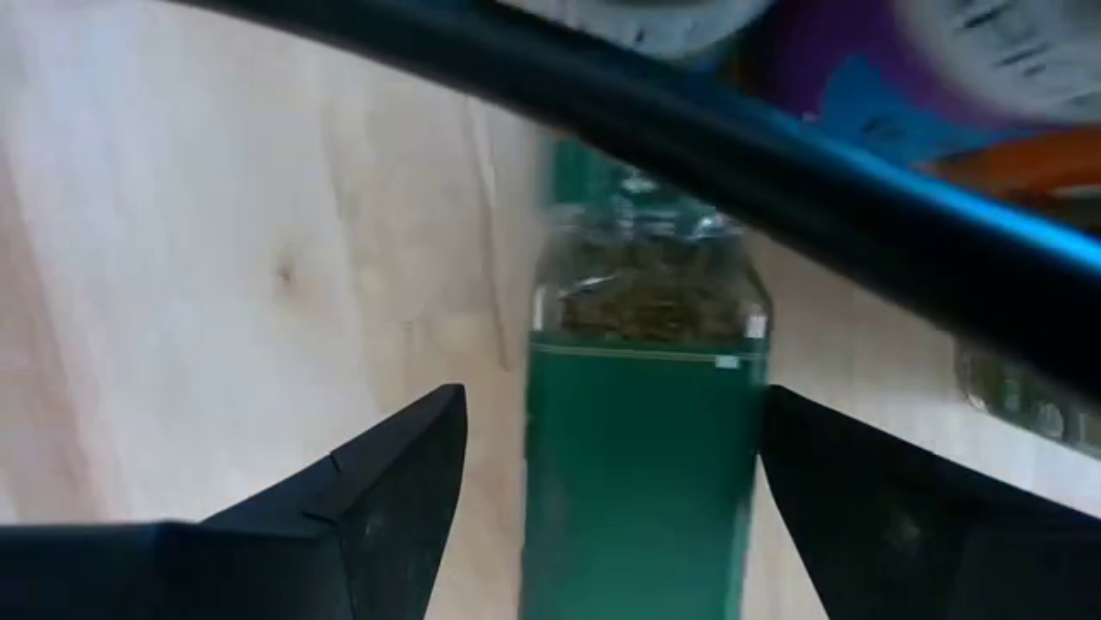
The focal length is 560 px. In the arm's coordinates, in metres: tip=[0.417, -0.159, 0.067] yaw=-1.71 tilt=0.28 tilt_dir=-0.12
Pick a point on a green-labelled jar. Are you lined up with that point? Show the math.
Green-labelled jar: at (645, 433)
Where the gripper would land: (611, 405)
Offset right in the picture ~ 0.005 m
Offset up in the picture ~ -0.002 m
Picture right, in the arm's axes = (cos(yaw), sin(yaw)) = (cos(-1.71), sin(-1.71)) = (-0.139, -0.990)
Picture up, in the arm's axes = (-sin(yaw), cos(yaw)) = (0.990, -0.139)
Move = offset right * picture right + offset up * picture up = 0.005 * (-0.139, -0.990) + (-0.002) * (0.990, -0.139) = (-0.003, -0.005) m
Goal = tip + move = (0.417, -0.159) + (-0.003, -0.005) = (0.414, -0.164) m
Length of the move = sqrt((-0.003)**2 + (-0.005)**2) = 0.006 m
Lined up (within 0.02 m)? 0.006 < 0.02, so yes
